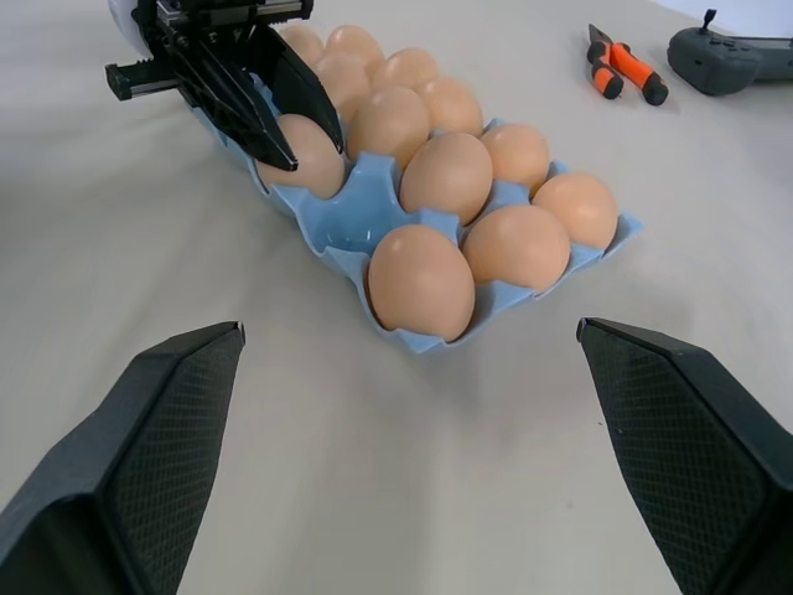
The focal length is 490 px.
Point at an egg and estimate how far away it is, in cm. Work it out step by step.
Position in the image: (419, 279)
Edges: (368, 269), (474, 291)
Size in pixels = √((474 - 368)² + (291 - 269)²) = 108 px
Real size ≈ 4.1 cm
Distance = focal length · real size / size in pixels = 490 · 4.1 / 108 = 18.6 cm
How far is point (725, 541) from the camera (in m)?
0.061
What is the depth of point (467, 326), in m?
0.190
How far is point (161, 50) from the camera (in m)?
0.224
